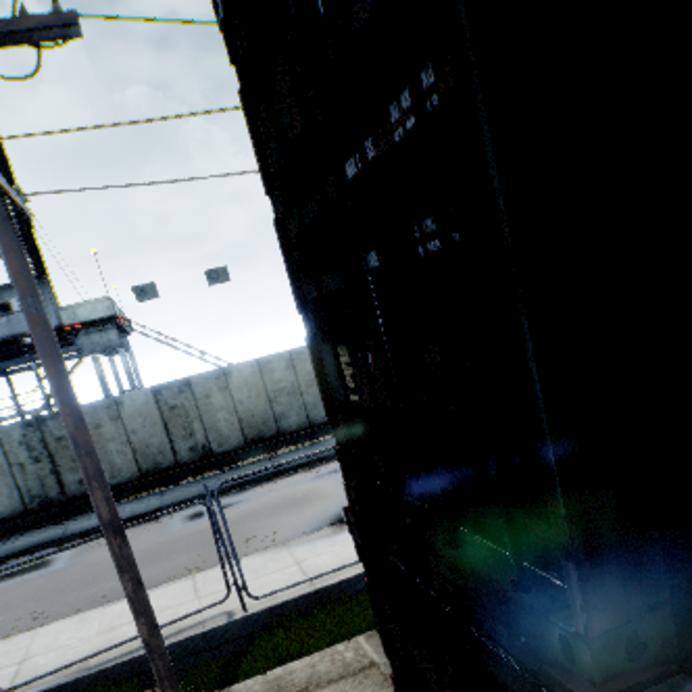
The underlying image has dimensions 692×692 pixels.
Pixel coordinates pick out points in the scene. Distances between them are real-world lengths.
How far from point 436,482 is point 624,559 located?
0.98 meters

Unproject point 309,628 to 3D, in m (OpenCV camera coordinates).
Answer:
(-0.54, 4.26, 9.52)

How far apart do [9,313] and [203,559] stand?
14.8 meters

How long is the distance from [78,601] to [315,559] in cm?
559

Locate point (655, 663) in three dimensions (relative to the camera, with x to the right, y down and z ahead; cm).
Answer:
(88, 90, 173)

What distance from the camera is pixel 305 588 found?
10.6m

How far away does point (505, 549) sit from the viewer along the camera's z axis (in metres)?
2.22

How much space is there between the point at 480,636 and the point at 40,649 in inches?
435

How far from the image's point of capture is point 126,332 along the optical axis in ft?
118

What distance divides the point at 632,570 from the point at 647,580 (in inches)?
2.4

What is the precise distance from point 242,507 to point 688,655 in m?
17.1

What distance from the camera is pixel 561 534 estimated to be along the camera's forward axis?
1788 mm

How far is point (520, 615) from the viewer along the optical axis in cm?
219

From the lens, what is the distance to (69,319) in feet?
88.4

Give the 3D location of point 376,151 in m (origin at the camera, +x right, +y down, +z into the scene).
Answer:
(0.12, -0.66, 2.49)

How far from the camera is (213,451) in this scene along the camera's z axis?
76.8ft

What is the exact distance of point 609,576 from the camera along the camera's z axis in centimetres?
170

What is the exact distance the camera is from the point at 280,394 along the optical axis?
2410cm
